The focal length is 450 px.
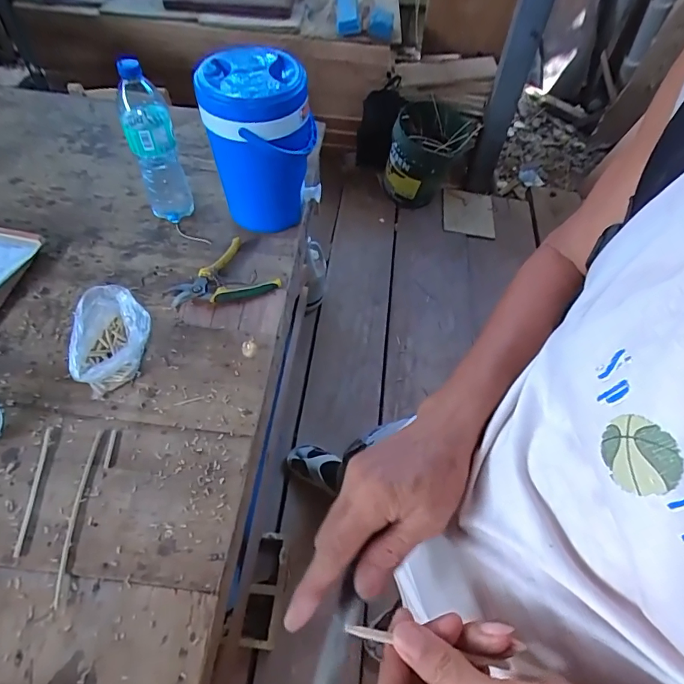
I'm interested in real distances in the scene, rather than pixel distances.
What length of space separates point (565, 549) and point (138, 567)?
49.4 cm

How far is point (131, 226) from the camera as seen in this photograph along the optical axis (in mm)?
857

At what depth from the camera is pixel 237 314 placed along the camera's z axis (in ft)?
2.53

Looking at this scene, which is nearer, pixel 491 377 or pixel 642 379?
pixel 642 379

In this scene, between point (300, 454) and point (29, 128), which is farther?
point (300, 454)

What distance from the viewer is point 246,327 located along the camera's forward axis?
747mm

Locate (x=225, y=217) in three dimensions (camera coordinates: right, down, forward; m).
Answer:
(-0.230, -0.245, 0.888)

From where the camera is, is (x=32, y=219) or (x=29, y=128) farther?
(x=29, y=128)

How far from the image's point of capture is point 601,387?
0.801 ft

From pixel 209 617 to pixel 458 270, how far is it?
164.2 centimetres

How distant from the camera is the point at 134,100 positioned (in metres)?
0.72

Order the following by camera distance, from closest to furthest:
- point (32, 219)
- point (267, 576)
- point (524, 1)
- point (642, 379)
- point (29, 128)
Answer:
point (642, 379) → point (32, 219) → point (29, 128) → point (267, 576) → point (524, 1)

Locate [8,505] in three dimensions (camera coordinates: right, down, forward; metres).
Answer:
(-0.431, 0.211, 0.582)

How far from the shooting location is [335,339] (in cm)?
180.3

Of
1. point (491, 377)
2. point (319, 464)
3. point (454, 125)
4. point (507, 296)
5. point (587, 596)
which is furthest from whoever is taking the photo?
point (454, 125)

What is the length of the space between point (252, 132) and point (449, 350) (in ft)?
3.78

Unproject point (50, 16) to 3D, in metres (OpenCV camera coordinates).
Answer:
(-1.069, -1.195, 1.655)

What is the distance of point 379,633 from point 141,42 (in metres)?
1.96

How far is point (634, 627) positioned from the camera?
0.785 ft

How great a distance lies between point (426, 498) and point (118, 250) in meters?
0.76

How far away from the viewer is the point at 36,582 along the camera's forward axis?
0.54m

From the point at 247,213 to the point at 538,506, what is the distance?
90.9cm

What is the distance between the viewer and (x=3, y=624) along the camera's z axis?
51.4cm
